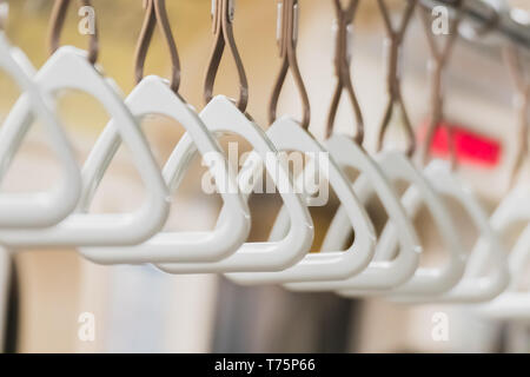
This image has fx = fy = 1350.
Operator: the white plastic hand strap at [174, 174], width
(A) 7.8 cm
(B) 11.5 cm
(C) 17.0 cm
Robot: B
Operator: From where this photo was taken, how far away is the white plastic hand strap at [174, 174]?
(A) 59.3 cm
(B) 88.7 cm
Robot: B
